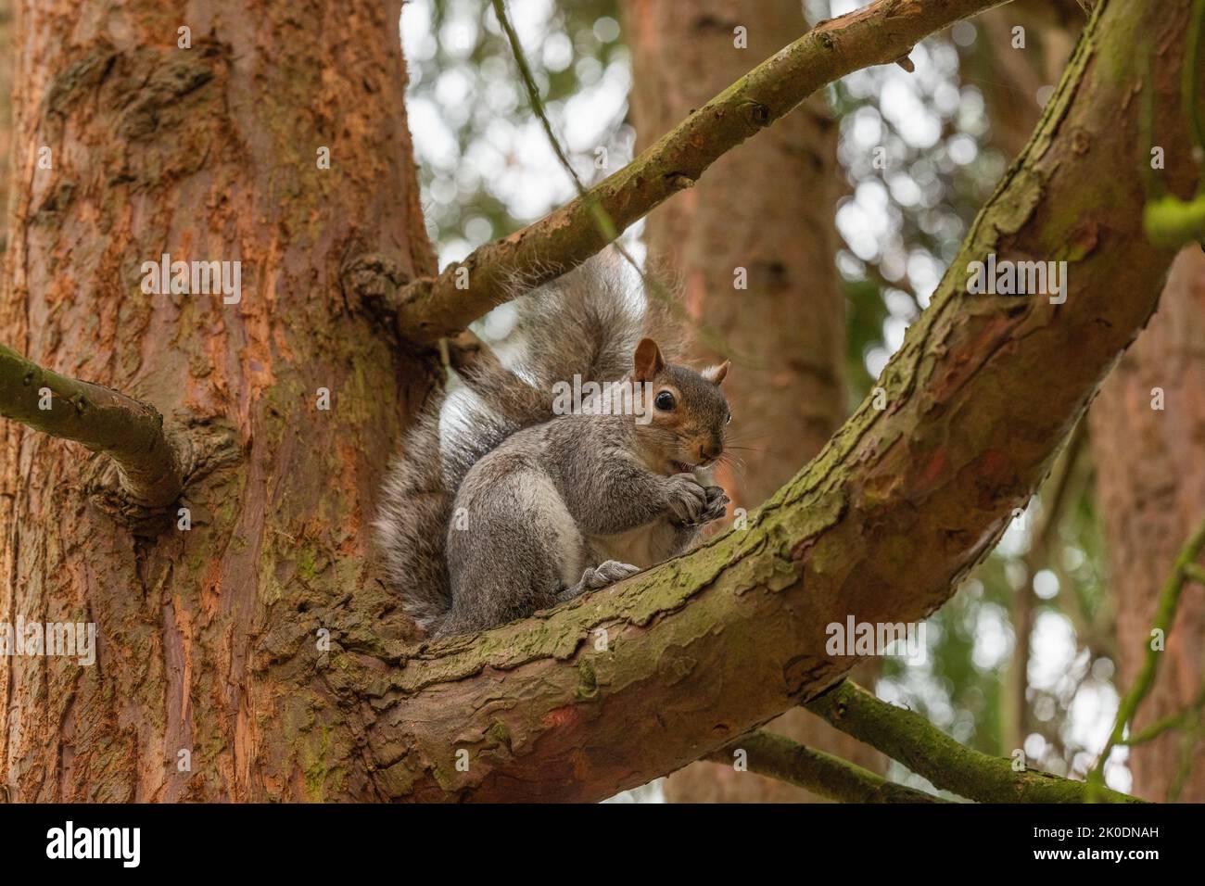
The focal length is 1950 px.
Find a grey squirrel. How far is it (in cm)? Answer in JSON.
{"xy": [551, 467], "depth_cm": 112.6}
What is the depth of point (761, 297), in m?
1.437
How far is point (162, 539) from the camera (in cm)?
94.1
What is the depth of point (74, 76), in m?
1.057
